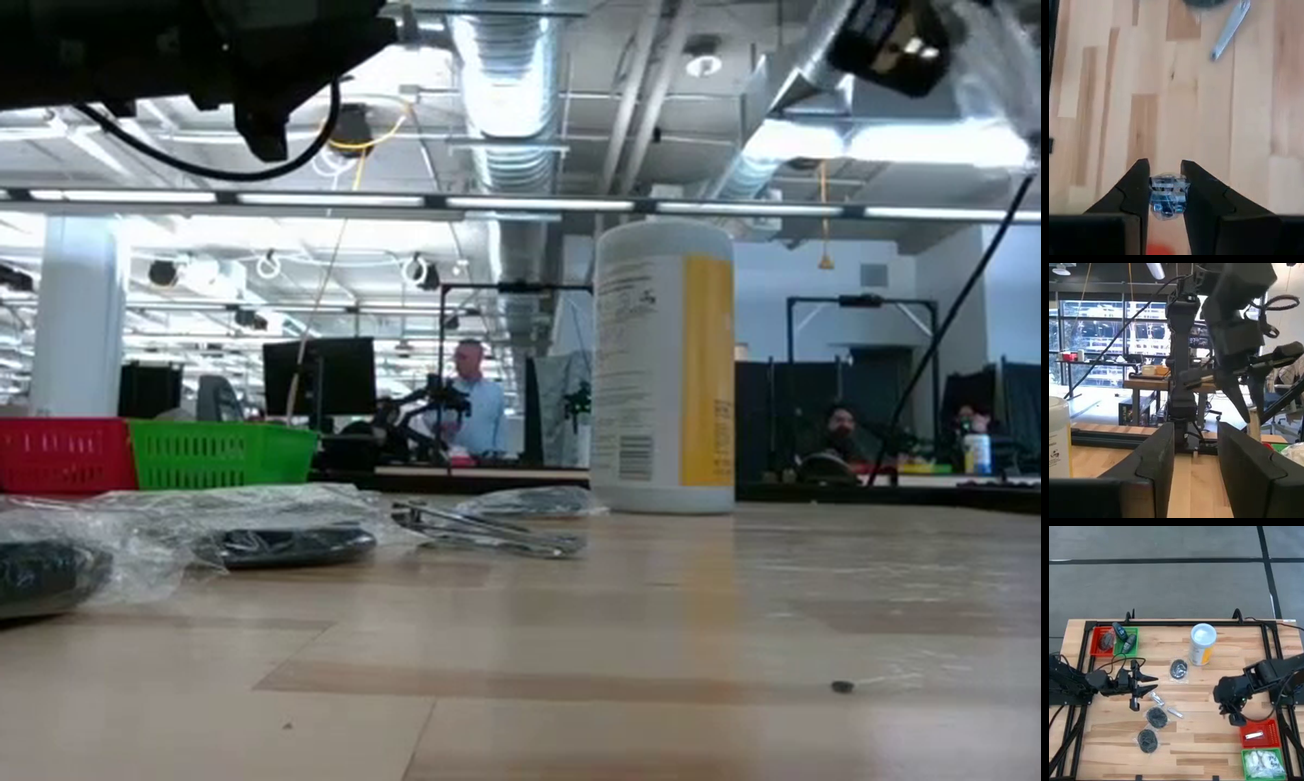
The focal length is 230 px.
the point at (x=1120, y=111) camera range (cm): 32.1
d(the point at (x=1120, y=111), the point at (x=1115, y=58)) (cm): 8.1
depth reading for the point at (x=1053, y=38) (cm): 35.1
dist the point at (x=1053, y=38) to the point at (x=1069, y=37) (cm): 3.1
